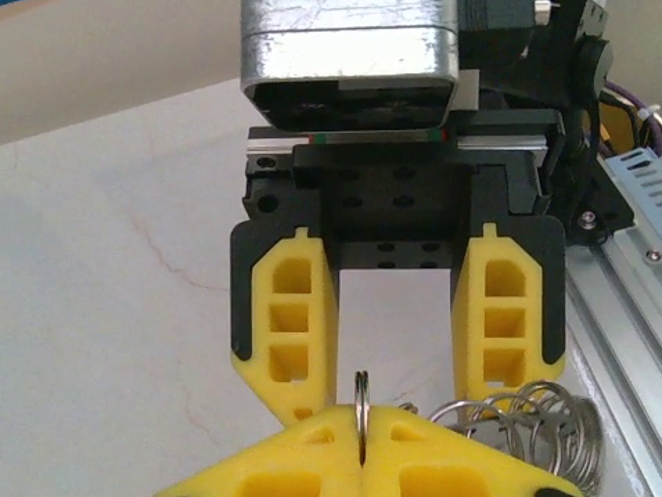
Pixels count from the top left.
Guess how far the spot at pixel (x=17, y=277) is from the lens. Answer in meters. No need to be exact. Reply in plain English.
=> Relative to the camera, the spot at pixel (x=17, y=277) sits at a depth of 0.51 m.
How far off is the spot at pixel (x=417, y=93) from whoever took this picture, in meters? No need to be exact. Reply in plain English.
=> Seen from the camera, the spot at pixel (x=417, y=93) lies at a depth of 0.10 m.
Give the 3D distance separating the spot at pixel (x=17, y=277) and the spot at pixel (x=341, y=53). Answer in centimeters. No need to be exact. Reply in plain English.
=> Measured point to point, the spot at pixel (x=17, y=277) and the spot at pixel (x=341, y=53) are 51 cm apart.
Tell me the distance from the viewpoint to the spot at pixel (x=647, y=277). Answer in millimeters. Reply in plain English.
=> The z-distance from the camera to the spot at pixel (x=647, y=277) is 364 mm.
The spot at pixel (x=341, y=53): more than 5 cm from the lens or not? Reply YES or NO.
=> YES
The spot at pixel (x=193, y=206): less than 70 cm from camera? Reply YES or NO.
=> YES
